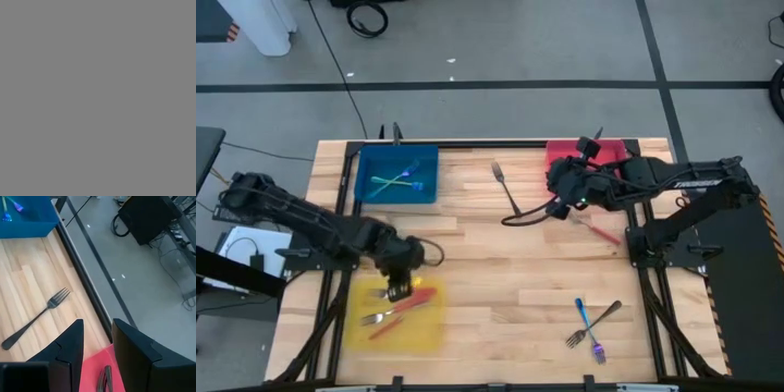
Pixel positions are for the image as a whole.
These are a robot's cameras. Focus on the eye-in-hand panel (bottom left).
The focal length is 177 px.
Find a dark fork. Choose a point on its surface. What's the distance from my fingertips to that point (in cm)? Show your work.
Where the fingertips would meet: at (100, 325), depth ~ 10.9 cm
Dark fork: at (34, 320), depth ~ 40.6 cm
Ahead = object depth - fingertip depth = 40.6 - 10.9 = 29.7 cm
Right of the fingertips ~ -12.2 cm
Down from the fingertips ~ 4.0 cm
Distance = sqrt(ahead**2 + right**2 + down**2) = sqrt(29.7**2 + (-12.2)**2 + 4.0**2) = 32.4 cm
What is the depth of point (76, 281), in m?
0.520
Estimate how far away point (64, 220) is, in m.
1.846
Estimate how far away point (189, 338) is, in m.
2.107
